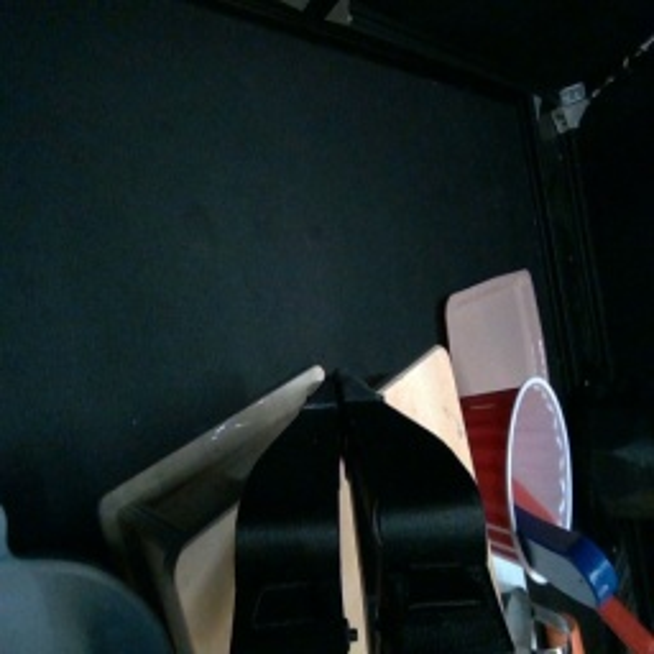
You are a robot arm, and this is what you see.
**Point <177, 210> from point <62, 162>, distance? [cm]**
5.5 cm or so.

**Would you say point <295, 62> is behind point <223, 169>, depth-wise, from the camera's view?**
yes

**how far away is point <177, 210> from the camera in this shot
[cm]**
It's about 21.9 cm away.

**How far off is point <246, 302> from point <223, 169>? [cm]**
Roughly 6.2 cm.

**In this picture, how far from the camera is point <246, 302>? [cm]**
Approximately 24.1 cm.

